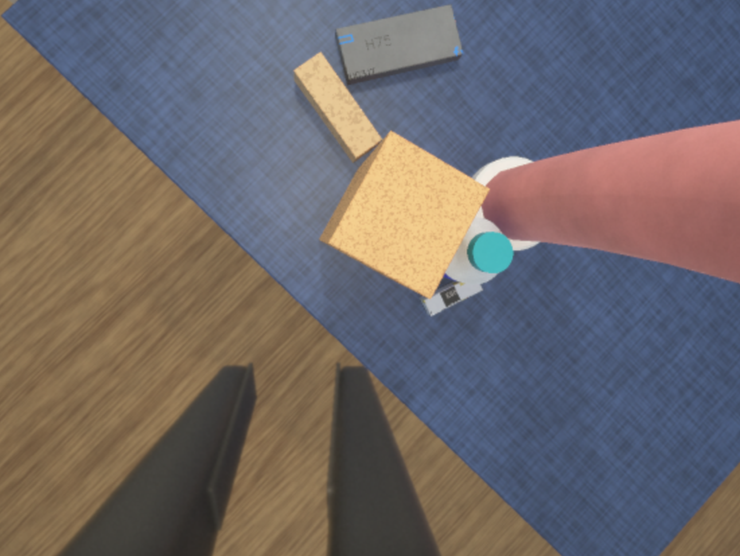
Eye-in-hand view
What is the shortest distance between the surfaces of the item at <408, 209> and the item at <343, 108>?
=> 7 millimetres
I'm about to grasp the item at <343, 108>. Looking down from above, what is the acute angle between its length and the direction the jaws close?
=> 54°
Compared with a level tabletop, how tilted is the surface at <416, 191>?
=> 0°
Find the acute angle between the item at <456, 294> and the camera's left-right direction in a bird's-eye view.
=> 25°
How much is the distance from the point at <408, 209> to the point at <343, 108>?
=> 178 millimetres
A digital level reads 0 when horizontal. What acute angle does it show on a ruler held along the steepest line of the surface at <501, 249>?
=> 0°
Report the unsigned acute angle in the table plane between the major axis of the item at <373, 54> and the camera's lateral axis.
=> 14°
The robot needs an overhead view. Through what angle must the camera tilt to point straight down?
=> 9°
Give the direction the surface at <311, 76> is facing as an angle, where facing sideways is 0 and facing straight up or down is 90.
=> 90°
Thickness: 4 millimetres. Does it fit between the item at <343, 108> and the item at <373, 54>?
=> yes
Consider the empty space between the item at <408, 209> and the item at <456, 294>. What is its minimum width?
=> 42 millimetres
